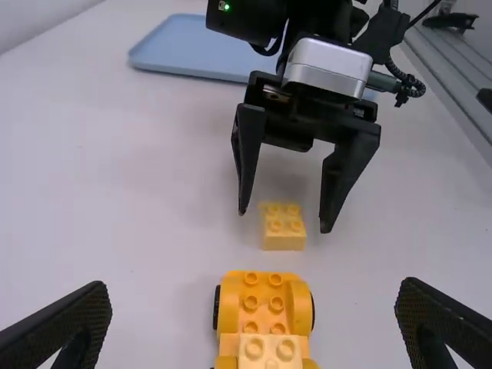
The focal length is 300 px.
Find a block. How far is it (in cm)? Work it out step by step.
Location: (284, 230)
Edge pixels: (283, 204), (283, 250)
Span in pixels = 250 − 204 = 46 px
True span ≈ 3.8 cm
Distance from the camera = focal length × true span / span in pixels = 300 × 3.8 / 46 = 24.8 cm
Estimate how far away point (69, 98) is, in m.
0.367
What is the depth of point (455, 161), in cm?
36.4
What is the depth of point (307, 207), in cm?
27.9
